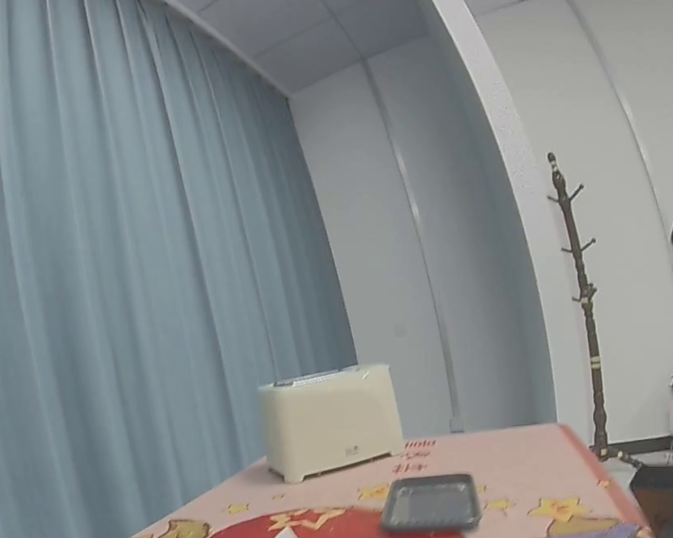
depth order pixel [528, 443] vs pixel [407, 411] - farther = Pixel [407, 411].
pixel [204, 188] z-depth = 5.9 feet.
pixel [42, 13] distance from viewpoint = 4.0 feet.
distance between pixel [528, 443] and pixel [204, 188] = 5.1 feet.
range pixel [42, 13] to pixel [367, 95] = 7.4 feet.
camera depth of pixel [317, 15] = 8.4 feet.
viewer distance to pixel [367, 95] = 10.2 feet.
pixel [302, 150] camera depth = 10.6 feet.
